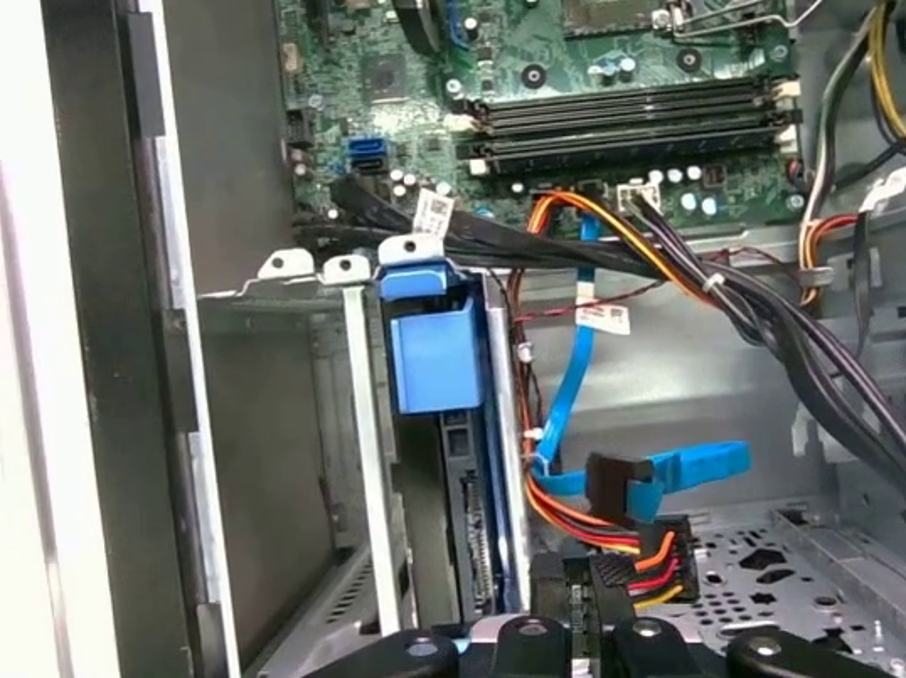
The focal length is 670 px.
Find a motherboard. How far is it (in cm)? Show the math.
Pixel: (484, 61)
Edges: (283, 74), (795, 74)
Apparent size = 795 - 283 = 512 px
Physical size ≈ 24.5 cm
Depth = focal length × physical size / apparent size = 670 × 24.5 / 512 = 32.1 cm
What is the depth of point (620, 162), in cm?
31.1
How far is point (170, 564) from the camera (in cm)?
16.5
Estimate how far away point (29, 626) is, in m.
0.341
